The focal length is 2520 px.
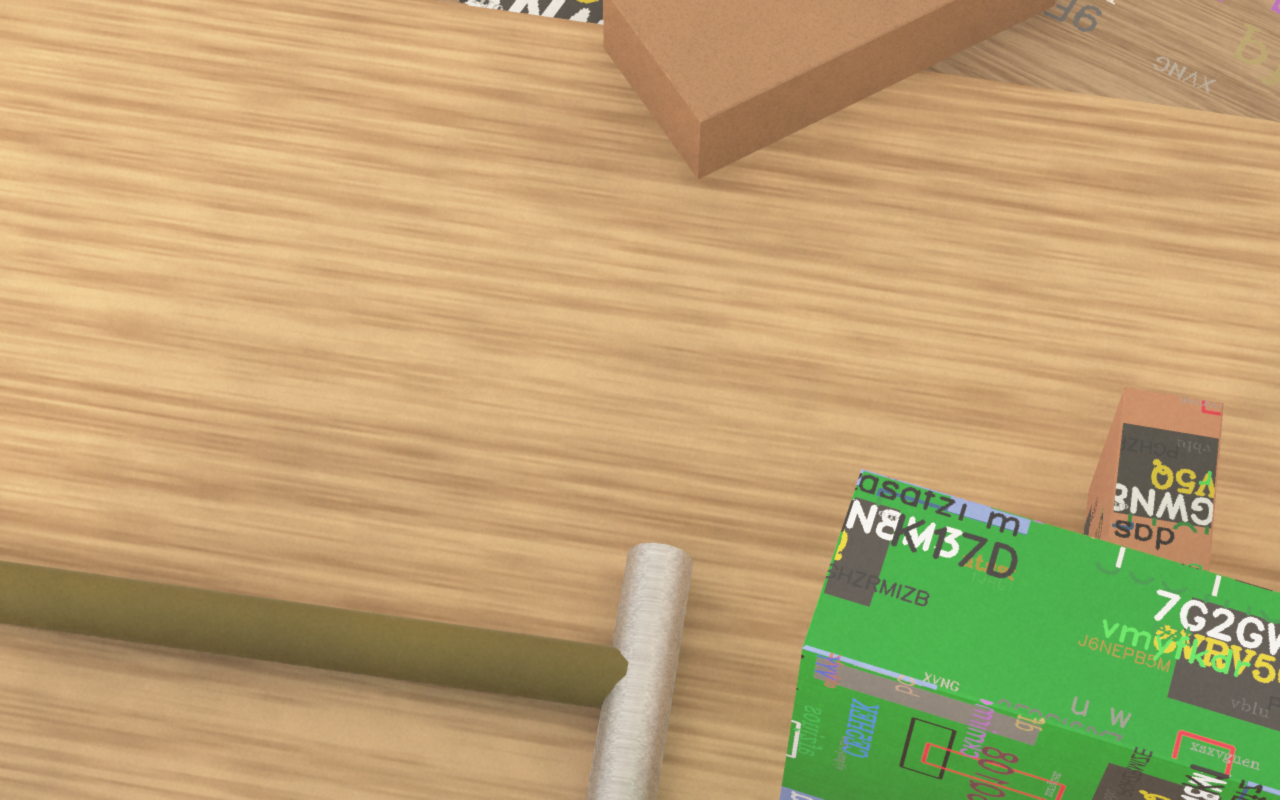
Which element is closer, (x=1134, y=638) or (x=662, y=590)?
(x=1134, y=638)

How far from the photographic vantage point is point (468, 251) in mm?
1109

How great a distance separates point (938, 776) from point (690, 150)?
45.5 centimetres

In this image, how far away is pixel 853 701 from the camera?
0.70 meters

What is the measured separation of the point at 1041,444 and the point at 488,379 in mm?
236

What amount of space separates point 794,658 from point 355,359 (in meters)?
0.23

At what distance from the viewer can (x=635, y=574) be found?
100.7cm

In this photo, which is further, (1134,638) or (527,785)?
(527,785)

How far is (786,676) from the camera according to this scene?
1.01 m

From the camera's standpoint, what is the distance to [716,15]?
1117 millimetres

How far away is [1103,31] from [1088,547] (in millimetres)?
529

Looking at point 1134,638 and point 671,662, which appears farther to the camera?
point 671,662

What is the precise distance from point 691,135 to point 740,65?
3.7 cm

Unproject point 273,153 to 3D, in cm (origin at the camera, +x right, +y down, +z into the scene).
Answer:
(-16.5, -11.1, 113.4)

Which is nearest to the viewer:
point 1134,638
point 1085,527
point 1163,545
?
point 1134,638

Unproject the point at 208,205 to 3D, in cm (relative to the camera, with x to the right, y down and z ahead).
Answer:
(-19.2, -8.6, 112.0)

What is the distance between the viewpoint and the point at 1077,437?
106.5 cm

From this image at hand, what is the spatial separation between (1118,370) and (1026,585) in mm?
410

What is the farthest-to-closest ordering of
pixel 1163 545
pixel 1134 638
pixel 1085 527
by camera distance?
pixel 1085 527 > pixel 1163 545 > pixel 1134 638

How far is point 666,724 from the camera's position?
3.229 ft

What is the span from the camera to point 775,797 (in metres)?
0.99

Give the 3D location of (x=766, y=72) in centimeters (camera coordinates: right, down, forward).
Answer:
(5.5, -14.3, 110.2)

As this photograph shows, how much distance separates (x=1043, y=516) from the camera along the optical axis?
1.05 m
